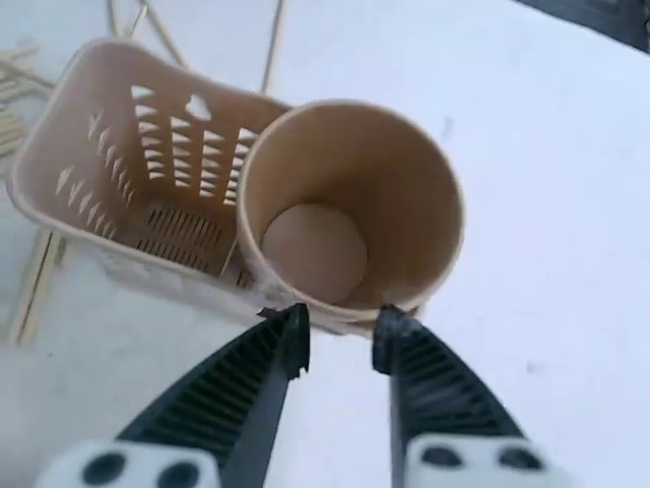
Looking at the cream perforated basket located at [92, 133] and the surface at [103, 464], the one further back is the cream perforated basket located at [92, 133].
